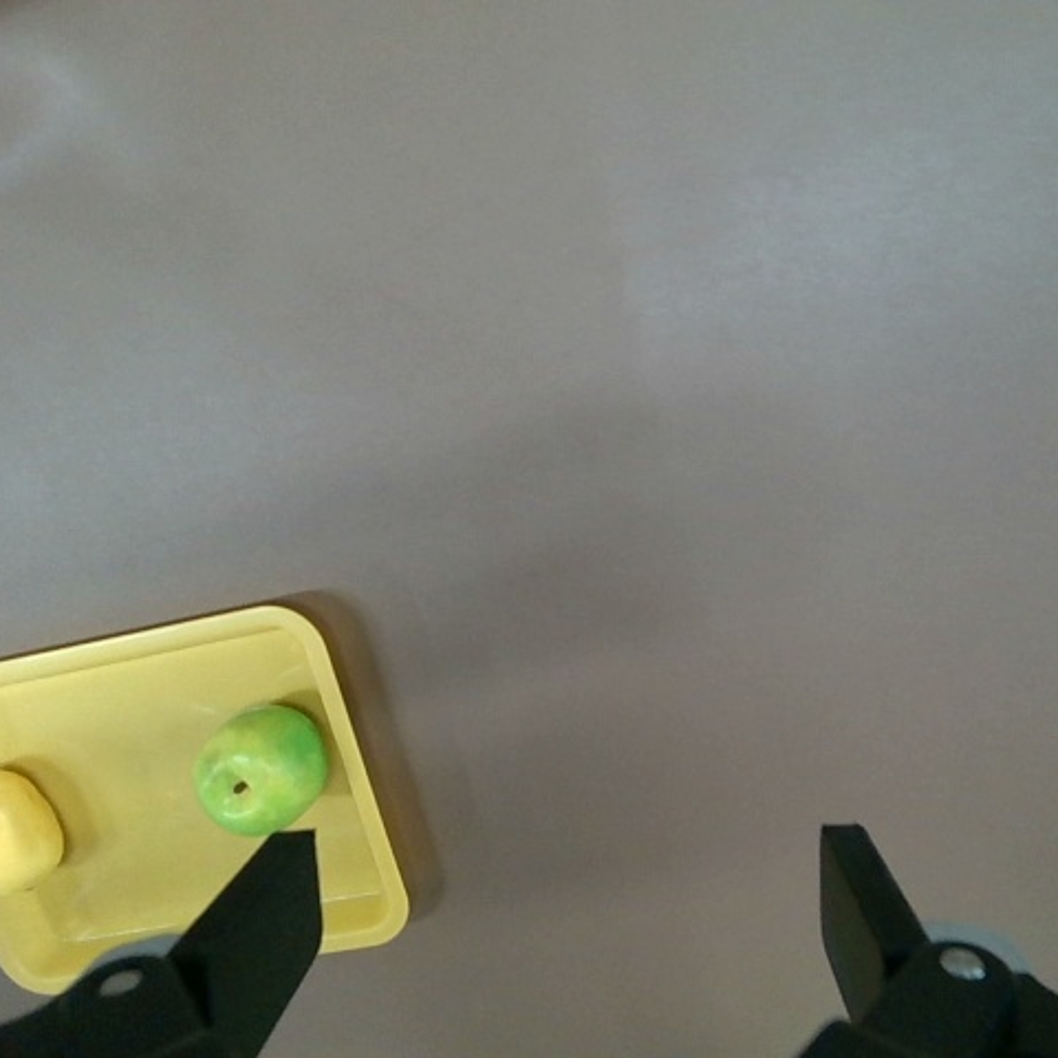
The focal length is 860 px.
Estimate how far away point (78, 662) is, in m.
0.590
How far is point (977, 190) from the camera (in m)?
0.491
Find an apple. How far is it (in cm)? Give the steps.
Pixel: (261, 770)
Endpoints: (213, 819), (311, 721)
Size in pixels = sqrt((311 - 213)**2 + (819 - 721)**2) = 139 px
Real size ~ 8.6 cm
Depth = focal length * real size / size in pixels = 860 * 8.6 / 139 = 53.2 cm
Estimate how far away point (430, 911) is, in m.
0.639
